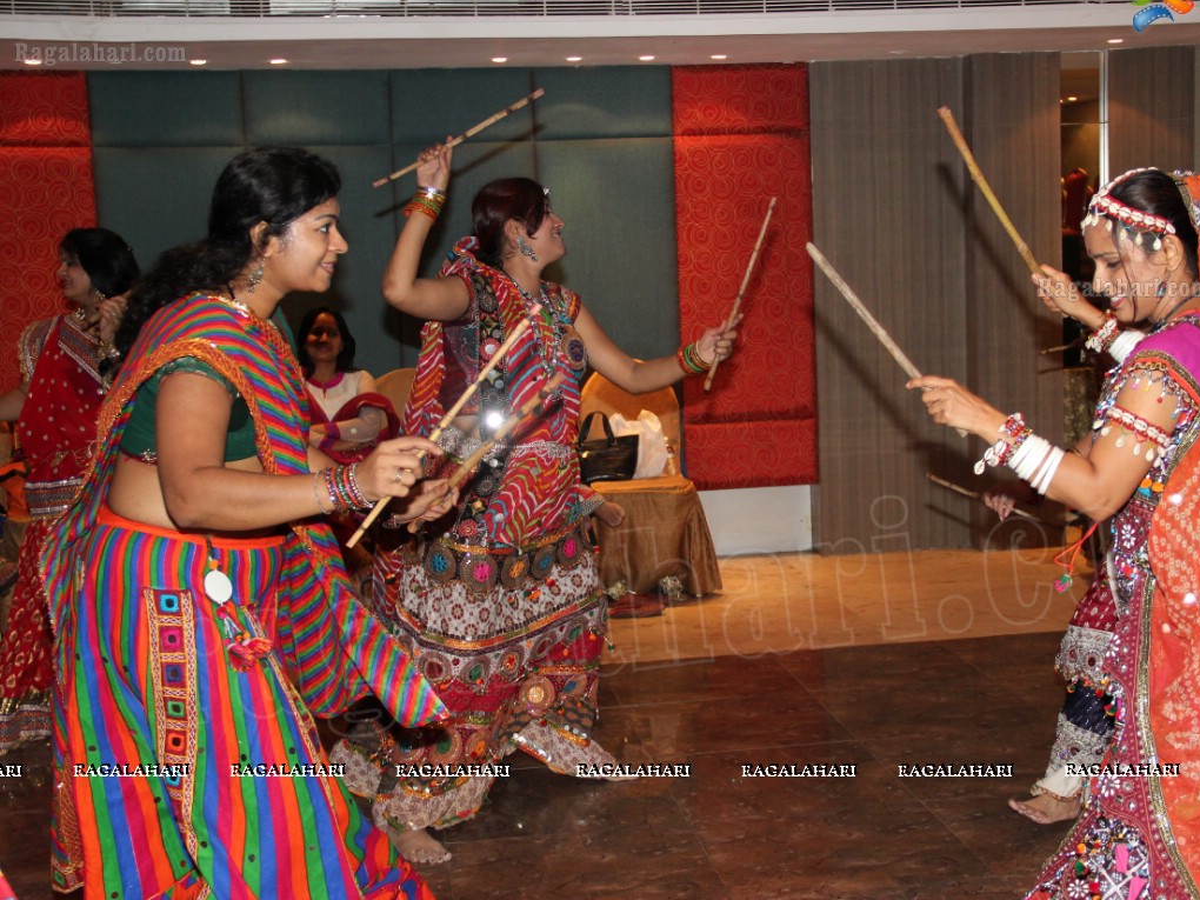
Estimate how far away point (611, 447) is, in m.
5.848
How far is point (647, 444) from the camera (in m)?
5.973
